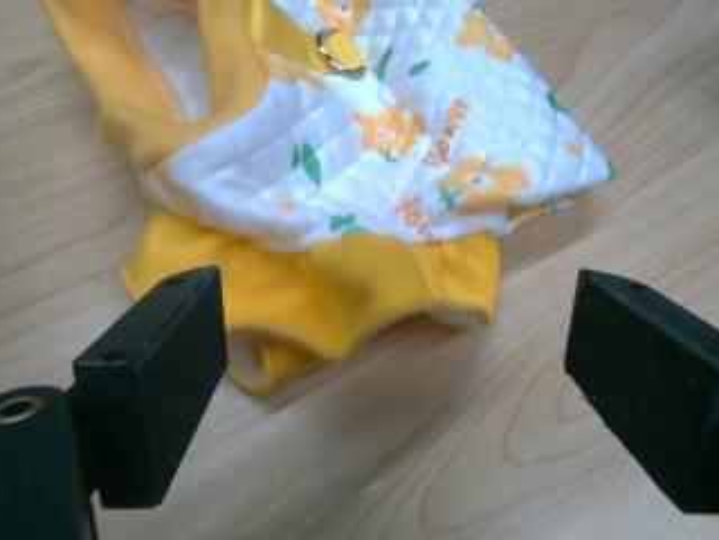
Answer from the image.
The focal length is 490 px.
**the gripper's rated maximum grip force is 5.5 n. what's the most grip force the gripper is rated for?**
it's rated for up to 5.5 n.

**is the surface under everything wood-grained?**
yes, it is

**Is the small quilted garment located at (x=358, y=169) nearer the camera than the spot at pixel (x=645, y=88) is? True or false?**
True.

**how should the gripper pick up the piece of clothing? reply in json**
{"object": "quilted garment", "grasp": "pinch a fold of the fabric between the jaws", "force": "gentle", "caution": "avoid snagging the metal ring or pulling hard on the ruffle"}

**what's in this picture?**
a small quilted garment with a flower print and yellow trim is lying on a wood-grain surface, with the gripper's black jaws on either side.

